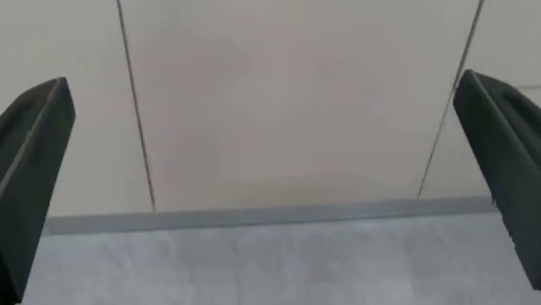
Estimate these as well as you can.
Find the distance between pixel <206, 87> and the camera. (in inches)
about 24.2 inches
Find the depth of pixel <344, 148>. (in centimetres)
about 71.6 centimetres
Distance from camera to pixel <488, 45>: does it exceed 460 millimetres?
yep
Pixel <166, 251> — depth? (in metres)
about 0.834 metres
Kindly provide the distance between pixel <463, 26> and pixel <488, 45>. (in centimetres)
about 4.9 centimetres
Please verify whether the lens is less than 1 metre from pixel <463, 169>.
yep
